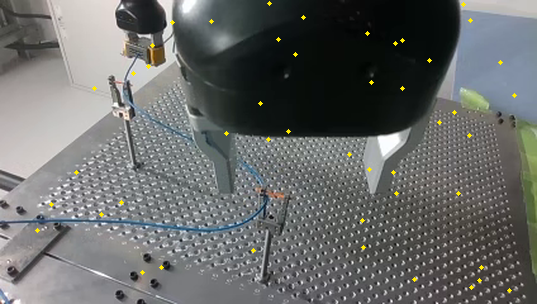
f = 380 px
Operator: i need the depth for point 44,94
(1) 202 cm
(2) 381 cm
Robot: (1) 202 cm
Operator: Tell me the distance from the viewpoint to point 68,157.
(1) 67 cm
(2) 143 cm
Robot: (1) 67 cm
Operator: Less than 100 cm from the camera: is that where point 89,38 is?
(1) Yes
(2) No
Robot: (2) No
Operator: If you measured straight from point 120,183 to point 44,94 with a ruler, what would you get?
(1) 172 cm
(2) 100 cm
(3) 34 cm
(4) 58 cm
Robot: (1) 172 cm
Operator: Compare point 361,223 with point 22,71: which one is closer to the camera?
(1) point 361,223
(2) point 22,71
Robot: (1) point 361,223
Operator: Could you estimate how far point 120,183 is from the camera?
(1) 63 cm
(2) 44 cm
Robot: (1) 63 cm
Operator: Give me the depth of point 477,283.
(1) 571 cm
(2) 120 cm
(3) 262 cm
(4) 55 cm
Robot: (4) 55 cm
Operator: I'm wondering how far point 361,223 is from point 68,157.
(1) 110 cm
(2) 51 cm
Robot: (2) 51 cm
